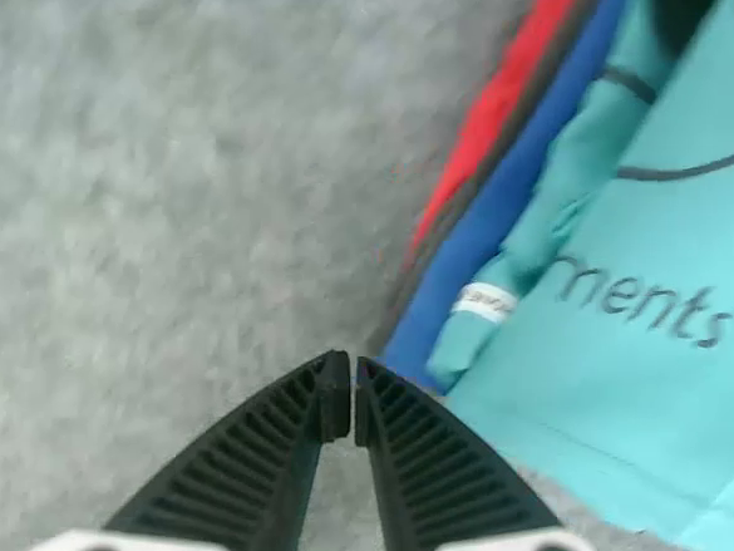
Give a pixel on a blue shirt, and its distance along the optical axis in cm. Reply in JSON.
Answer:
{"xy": [527, 188], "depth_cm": 17.0}

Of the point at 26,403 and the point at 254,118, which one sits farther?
the point at 26,403

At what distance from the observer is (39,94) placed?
210mm

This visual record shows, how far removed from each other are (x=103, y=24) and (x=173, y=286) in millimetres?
98

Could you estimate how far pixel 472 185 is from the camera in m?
0.18

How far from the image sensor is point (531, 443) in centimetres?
18.3

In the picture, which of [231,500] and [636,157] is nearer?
[231,500]

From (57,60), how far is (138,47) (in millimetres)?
30

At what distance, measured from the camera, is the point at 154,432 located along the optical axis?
0.25m

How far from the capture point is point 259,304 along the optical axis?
235 mm

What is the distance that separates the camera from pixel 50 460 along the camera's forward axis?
25.4cm

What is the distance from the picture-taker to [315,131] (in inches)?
8.41

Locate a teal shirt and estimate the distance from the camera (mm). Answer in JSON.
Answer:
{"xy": [627, 264], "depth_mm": 156}

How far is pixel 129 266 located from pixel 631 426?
0.19 m

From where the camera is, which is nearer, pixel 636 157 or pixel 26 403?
pixel 636 157

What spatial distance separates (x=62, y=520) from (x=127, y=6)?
0.723 feet

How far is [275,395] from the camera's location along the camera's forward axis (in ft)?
0.38

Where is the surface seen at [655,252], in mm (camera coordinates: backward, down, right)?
(-155, -6, 80)

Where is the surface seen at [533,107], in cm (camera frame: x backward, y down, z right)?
(-17.0, -5.1, 5.0)
